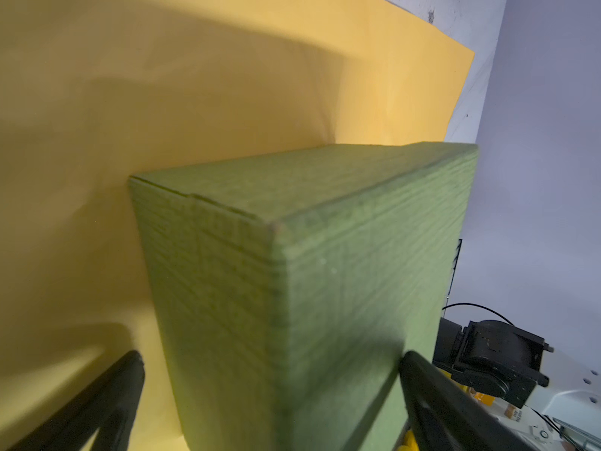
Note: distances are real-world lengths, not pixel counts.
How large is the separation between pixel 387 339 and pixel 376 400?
2.2cm

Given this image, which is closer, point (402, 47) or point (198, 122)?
point (198, 122)

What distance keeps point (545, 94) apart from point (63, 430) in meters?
0.716

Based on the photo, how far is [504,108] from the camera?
0.528 meters

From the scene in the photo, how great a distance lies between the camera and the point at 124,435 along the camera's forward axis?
79 mm

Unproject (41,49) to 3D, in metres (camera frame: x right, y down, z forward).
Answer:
(-0.069, -0.044, 0.060)

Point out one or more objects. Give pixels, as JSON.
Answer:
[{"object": "box", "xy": [309, 253]}]

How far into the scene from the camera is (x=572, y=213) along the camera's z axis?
53.1 cm

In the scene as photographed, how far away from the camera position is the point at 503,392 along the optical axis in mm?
330

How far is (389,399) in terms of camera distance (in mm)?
103

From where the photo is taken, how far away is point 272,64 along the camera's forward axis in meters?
0.119

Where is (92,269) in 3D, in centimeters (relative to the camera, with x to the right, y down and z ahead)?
(-7.2, 1.4, 8.0)

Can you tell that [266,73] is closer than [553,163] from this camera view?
Yes

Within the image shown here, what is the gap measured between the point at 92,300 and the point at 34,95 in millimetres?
62

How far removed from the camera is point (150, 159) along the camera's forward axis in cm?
8.7

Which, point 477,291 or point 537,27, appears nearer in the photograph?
point 537,27

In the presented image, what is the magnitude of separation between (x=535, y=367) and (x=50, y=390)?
486 mm

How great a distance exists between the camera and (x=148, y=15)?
76 millimetres
